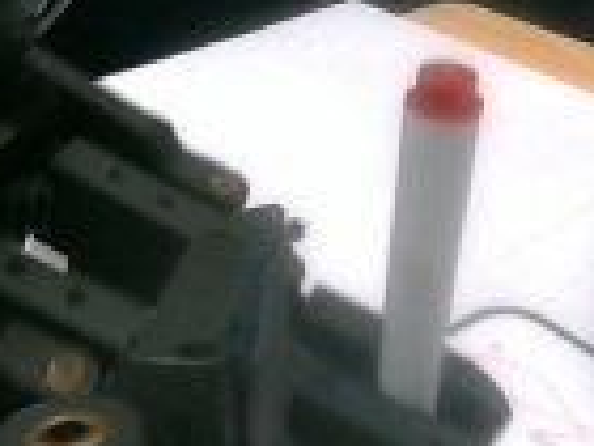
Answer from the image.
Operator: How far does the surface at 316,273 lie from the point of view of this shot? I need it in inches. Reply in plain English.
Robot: Measured from the camera, the surface at 316,273 is 15 in away.
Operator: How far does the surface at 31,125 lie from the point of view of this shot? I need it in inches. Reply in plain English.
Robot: Measured from the camera, the surface at 31,125 is 7 in away.
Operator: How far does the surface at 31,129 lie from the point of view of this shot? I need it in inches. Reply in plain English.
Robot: Measured from the camera, the surface at 31,129 is 7 in away.
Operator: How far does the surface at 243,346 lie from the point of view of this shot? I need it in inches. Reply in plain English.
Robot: Measured from the camera, the surface at 243,346 is 3 in away.
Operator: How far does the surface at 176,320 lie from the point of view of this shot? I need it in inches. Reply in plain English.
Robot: Measured from the camera, the surface at 176,320 is 3 in away.
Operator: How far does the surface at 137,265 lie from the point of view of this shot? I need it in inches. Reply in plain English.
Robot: Measured from the camera, the surface at 137,265 is 7 in away.
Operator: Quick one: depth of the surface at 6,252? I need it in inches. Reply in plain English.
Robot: The camera sees the surface at 6,252 at a depth of 6 in.
